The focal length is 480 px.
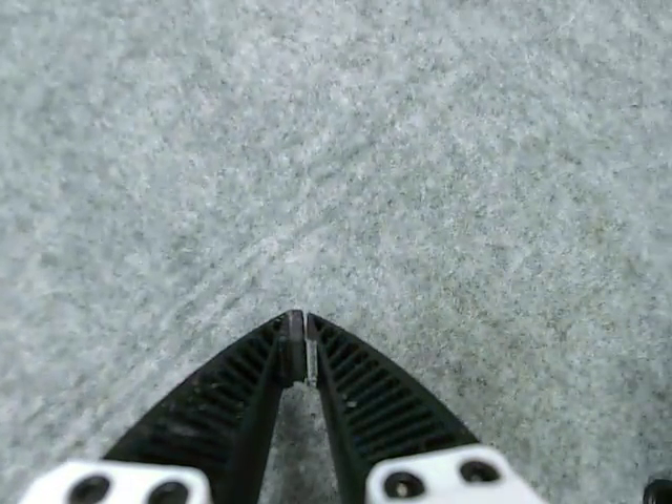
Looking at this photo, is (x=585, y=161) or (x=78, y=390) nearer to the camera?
(x=78, y=390)

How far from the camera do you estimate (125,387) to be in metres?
0.129

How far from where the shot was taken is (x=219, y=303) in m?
0.138

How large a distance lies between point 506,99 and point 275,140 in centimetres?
8.3

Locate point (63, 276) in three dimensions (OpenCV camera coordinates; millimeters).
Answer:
(-71, 8, 130)

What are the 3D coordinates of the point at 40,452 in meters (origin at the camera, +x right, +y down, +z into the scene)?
(-0.073, 0.053, 0.123)

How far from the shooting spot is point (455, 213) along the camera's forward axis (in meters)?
0.157

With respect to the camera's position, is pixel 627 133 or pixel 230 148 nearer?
pixel 230 148

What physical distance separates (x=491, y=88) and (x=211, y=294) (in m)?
0.117

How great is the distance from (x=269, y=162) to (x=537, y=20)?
0.374ft

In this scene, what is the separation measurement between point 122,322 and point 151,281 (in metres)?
0.013

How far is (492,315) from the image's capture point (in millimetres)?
157

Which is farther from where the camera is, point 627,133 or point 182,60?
point 627,133

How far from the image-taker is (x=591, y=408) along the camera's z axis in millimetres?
160

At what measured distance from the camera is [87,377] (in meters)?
0.128

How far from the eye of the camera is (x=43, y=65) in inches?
5.40

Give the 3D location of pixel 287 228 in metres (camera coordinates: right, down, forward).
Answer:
(-0.011, -0.006, 0.145)

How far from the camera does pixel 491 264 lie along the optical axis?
0.158 m

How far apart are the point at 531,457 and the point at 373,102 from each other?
0.410ft

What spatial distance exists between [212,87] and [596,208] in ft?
0.448

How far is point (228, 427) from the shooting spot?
0.090 metres
